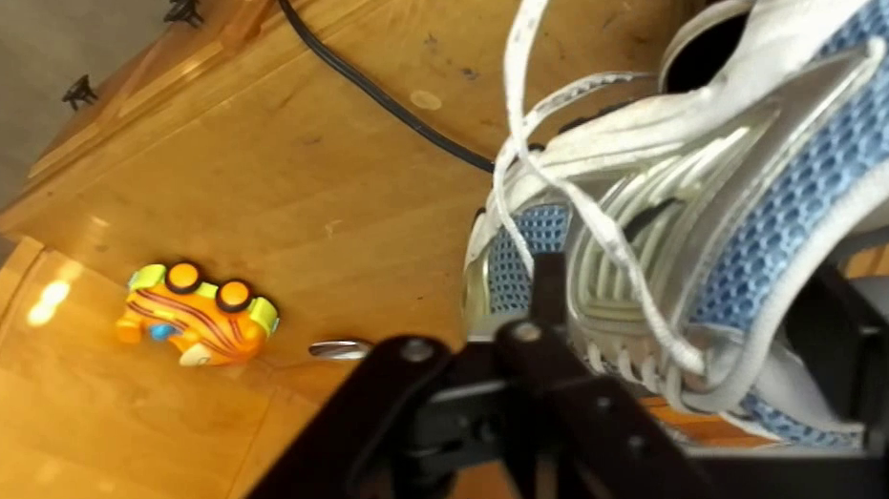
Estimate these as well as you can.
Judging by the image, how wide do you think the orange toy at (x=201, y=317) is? About 76 mm
